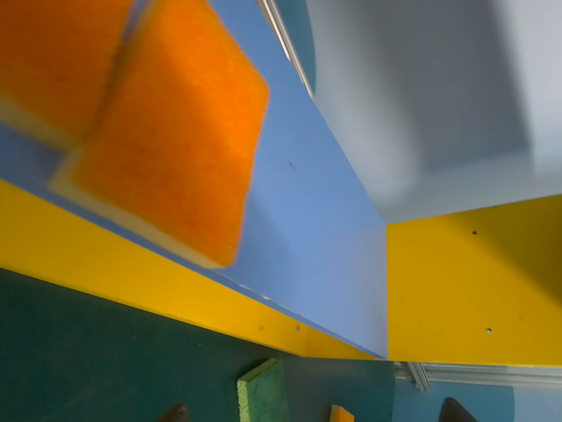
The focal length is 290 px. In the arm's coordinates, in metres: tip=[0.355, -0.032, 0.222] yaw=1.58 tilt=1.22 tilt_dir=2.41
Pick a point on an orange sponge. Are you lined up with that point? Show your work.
Orange sponge: pixel (160, 170)
Going straight down, the gripper lands at: (26, 382)
Error right in the picture ≈ -0.032 m, after correcting for the viewing angle (in raw pixels, the point is right of the landing spot)
Error up in the picture ≈ 0.080 m
Picture right, in the arm's axes = (cos(yaw), sin(yaw)) = (cos(1.58), sin(1.58)) = (-0.009, 1.000)
Picture up, in the arm's axes = (-sin(yaw), cos(yaw)) = (-1.000, -0.009)
Move = error right × picture right + error up × picture up = -0.032 × (-0.009, 1.000) + 0.080 × (-1.000, -0.009) = (-0.080, -0.033) m
New position = tip + move = (0.355, -0.032) + (-0.080, -0.033) = (0.275, -0.065) m
Distance to move = √((-0.080)² + (-0.033)²) = 0.087 m
Lined up (within 0.02 m)? 0.087 ≥ 0.02, so no
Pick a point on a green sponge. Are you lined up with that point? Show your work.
Green sponge: pixel (261, 386)
Going straight down, the gripper lands at: (26, 382)
Error right in the picture ≈ 0.218 m
Error up in the picture ≈ -0.024 m
Picture right, in the arm's axes = (cos(yaw), sin(yaw)) = (cos(1.58), sin(1.58)) = (-0.009, 1.000)
Picture up, in the arm's axes = (-sin(yaw), cos(yaw)) = (-1.000, -0.009)
Move = error right × picture right + error up × picture up = 0.218 × (-0.009, 1.000) + (-0.024) × (-1.000, -0.009) = (0.022, 0.218) m
New position = tip + move = (0.355, -0.032) + (0.022, 0.218) = (0.377, 0.186) m
Distance to move = √(0.022² + 0.218²) = 0.219 m
Lined up (within 0.02 m)? 0.219 ≥ 0.02, so no
